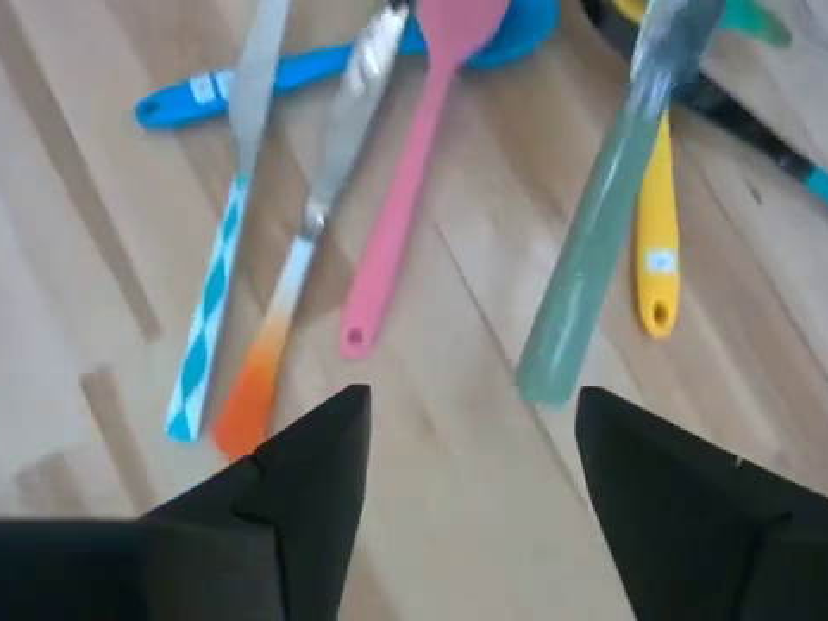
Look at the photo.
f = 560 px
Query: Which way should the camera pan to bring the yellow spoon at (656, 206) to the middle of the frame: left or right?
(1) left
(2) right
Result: (2) right
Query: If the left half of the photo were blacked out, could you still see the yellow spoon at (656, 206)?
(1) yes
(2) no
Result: (1) yes
